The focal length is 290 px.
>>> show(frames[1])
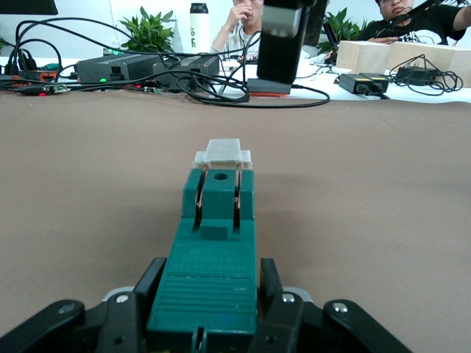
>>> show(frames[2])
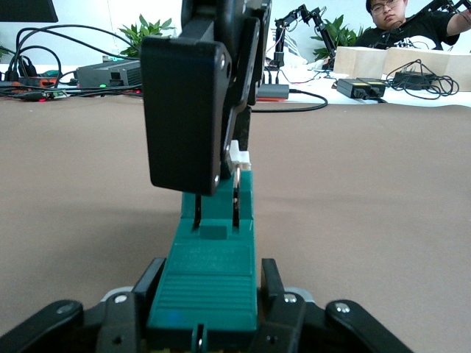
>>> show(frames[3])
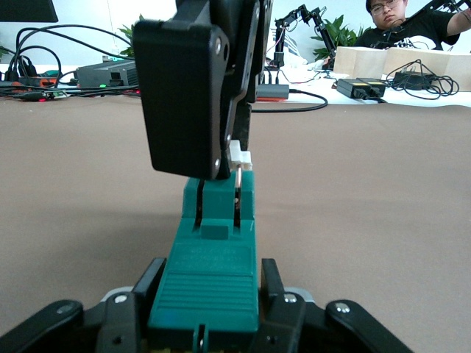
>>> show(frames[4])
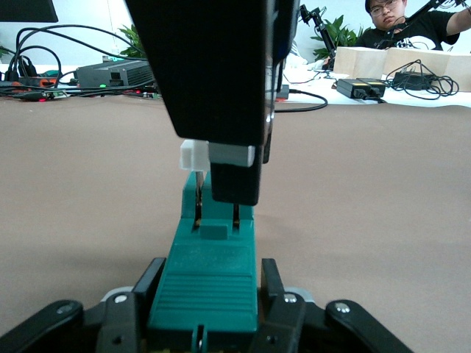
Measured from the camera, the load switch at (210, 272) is thirteen centimetres away.
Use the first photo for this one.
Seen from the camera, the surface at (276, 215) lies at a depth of twenty-two centimetres.
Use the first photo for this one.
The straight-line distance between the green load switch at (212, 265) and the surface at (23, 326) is seven centimetres.
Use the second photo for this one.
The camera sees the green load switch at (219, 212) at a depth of sixteen centimetres.
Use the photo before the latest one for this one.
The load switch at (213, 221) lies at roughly sixteen centimetres from the camera.
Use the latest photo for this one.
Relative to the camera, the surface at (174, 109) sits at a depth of nine centimetres.
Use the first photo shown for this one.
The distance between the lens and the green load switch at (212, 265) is thirteen centimetres.
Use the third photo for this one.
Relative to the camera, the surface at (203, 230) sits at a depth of fifteen centimetres.
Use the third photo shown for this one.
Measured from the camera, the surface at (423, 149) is thirty-six centimetres away.
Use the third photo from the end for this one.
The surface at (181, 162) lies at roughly thirteen centimetres from the camera.
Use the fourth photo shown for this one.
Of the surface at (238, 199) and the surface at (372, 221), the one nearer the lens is the surface at (238, 199).
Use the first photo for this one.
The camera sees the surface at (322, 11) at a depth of twenty-seven centimetres.
